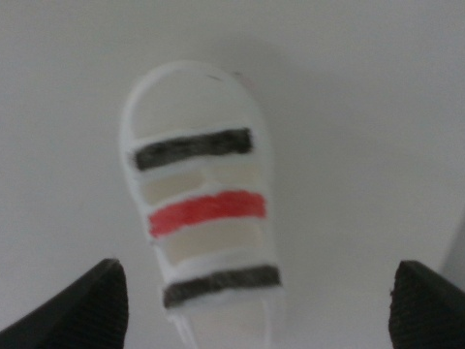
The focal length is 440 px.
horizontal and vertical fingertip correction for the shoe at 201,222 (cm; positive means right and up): (-1.8, 0.5)
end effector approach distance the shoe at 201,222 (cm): 3.3
